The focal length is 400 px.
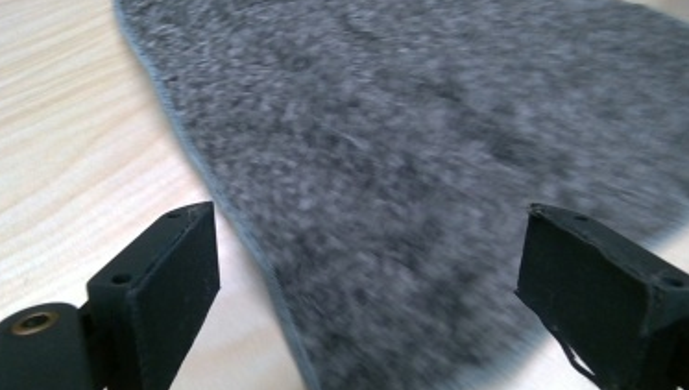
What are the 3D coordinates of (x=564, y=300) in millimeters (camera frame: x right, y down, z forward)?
(46, 22, 84)

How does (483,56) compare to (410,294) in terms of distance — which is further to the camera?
(483,56)

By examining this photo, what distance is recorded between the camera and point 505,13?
24.4 centimetres

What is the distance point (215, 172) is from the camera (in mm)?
179

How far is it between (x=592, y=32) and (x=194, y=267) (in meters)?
0.261

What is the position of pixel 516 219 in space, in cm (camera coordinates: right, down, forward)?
(7.4, 1.0, 17.4)

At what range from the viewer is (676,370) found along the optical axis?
0.216 feet

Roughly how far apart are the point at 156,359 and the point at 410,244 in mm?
116

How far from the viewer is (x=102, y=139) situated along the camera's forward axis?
18.5 cm

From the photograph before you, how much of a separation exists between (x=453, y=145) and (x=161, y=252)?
5.98 inches

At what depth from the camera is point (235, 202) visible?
0.564 feet

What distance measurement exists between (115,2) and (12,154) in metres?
0.112

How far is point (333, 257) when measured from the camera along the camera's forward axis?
161 millimetres

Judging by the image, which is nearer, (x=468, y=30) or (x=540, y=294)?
(x=540, y=294)

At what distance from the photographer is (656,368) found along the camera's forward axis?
66 mm

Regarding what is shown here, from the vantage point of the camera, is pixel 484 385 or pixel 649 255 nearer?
pixel 649 255

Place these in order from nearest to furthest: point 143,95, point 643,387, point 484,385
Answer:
point 643,387 → point 484,385 → point 143,95

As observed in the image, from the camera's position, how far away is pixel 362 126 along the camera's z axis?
196 mm

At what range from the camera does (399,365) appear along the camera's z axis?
0.142 metres

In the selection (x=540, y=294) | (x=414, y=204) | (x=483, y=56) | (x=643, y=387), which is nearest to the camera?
(x=643, y=387)

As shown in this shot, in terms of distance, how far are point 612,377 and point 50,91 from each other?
24.9 cm

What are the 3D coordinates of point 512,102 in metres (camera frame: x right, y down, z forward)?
(0.086, -0.047, 0.209)

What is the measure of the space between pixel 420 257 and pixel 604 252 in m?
0.092
